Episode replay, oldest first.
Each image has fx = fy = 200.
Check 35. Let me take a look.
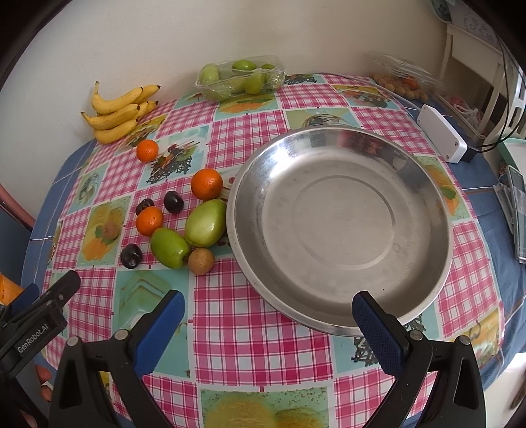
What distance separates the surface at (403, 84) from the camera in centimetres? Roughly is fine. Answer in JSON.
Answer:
{"answer_cm": 32}
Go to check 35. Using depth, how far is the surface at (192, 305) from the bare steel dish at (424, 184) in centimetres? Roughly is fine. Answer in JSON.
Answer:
{"answer_cm": 29}
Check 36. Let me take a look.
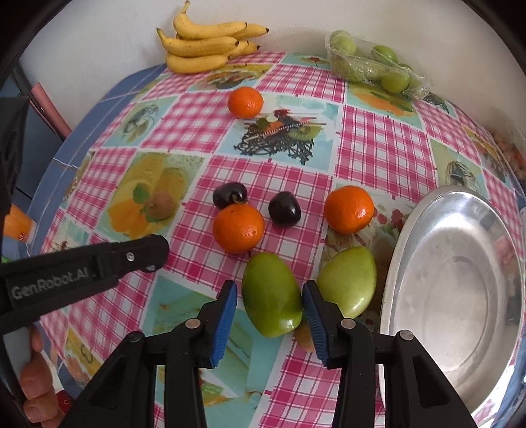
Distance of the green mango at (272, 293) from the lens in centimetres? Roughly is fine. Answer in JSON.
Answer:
{"answer_cm": 11}
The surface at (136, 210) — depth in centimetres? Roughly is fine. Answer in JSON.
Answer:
{"answer_cm": 18}
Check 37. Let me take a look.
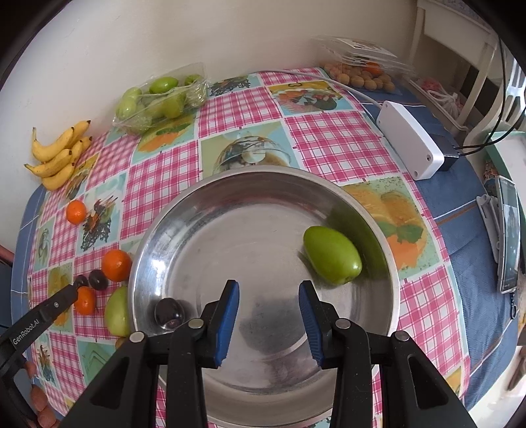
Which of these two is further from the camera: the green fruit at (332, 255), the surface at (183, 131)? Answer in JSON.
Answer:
{"answer": "surface at (183, 131)"}
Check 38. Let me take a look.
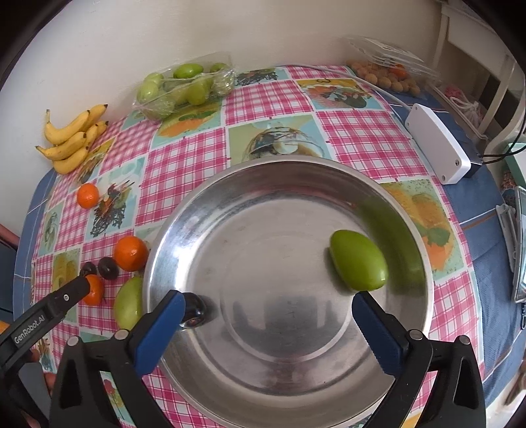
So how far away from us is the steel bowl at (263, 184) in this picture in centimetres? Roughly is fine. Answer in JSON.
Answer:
{"answer_cm": 18}
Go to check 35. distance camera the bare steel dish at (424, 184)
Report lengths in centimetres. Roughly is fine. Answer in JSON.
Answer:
{"answer_cm": 18}
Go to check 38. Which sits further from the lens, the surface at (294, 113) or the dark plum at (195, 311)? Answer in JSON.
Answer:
{"answer": "surface at (294, 113)"}
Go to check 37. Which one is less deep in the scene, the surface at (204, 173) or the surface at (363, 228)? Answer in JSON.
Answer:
{"answer": "surface at (363, 228)"}
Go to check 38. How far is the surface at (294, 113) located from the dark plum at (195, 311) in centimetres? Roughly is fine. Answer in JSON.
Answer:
{"answer_cm": 26}
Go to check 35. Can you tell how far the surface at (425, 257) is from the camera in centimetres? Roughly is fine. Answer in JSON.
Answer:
{"answer_cm": 16}
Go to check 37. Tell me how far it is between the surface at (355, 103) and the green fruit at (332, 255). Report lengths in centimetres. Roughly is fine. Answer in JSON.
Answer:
{"answer_cm": 27}
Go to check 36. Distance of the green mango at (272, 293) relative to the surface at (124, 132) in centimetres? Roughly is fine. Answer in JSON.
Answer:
{"answer_cm": 34}
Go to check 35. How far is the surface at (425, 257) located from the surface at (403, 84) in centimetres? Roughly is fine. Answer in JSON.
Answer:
{"answer_cm": 47}
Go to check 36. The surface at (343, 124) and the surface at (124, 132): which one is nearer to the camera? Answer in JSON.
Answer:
{"answer": "surface at (343, 124)"}
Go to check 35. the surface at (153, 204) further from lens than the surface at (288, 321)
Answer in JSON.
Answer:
{"answer": true}
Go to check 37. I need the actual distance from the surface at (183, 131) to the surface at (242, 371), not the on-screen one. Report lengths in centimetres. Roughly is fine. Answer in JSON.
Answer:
{"answer_cm": 32}
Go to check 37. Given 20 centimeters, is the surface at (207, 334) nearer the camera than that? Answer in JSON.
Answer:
{"answer": true}
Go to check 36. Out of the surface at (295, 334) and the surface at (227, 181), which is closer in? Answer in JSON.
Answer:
{"answer": "surface at (295, 334)"}
